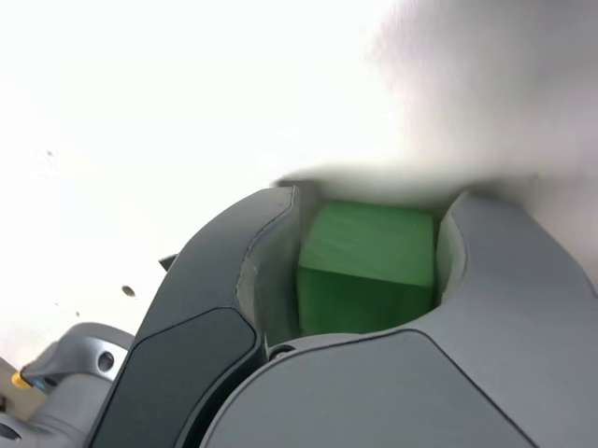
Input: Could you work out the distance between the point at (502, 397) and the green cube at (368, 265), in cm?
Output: 5.7 cm
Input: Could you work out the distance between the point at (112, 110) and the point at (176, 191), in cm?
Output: 4.0 cm
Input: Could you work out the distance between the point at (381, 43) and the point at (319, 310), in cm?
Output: 8.1 cm
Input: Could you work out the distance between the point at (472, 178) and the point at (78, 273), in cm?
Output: 21.9 cm
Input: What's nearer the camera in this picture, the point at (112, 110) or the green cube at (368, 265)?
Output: The green cube at (368, 265)
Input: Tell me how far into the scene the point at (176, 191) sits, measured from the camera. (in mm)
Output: 159 mm
